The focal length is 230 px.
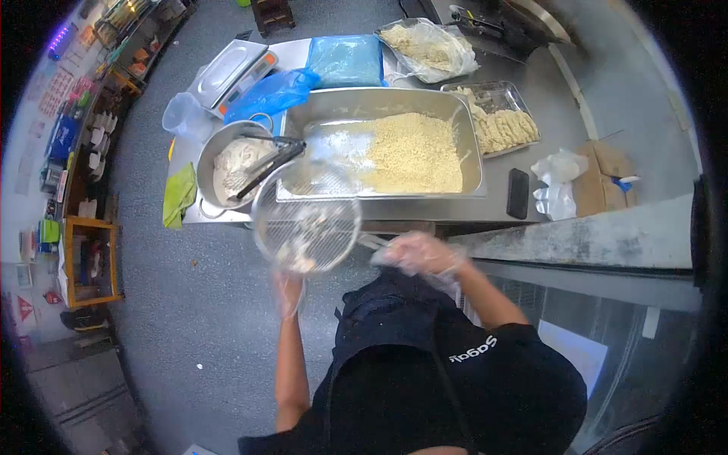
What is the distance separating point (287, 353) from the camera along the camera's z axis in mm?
435

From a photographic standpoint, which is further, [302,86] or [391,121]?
[391,121]

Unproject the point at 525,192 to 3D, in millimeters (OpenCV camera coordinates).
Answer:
(573, -128, 617)

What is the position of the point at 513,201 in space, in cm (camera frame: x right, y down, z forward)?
(52.9, -9.9, 63.5)

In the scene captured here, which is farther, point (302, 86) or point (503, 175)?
point (503, 175)

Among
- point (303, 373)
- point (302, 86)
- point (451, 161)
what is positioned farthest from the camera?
point (451, 161)

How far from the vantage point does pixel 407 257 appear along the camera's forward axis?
1.265 feet

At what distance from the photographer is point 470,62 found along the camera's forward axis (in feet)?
1.906

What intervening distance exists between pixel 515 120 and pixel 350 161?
0.593 metres

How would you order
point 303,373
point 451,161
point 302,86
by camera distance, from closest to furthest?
point 303,373 → point 302,86 → point 451,161

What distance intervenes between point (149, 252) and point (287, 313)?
1561mm

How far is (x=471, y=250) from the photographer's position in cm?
101.5

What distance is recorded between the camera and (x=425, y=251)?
1.214 ft

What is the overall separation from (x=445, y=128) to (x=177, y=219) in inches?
37.08

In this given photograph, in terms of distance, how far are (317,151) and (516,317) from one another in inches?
25.74

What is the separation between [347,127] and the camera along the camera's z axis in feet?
2.200

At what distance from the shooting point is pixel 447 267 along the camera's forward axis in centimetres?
35.5

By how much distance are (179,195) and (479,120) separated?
103.4 centimetres

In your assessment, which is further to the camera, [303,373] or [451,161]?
[451,161]

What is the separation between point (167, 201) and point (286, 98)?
55.9 cm

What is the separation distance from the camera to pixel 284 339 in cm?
45.2

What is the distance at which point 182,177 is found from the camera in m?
0.646

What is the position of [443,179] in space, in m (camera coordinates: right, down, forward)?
(0.250, -0.143, 0.600)
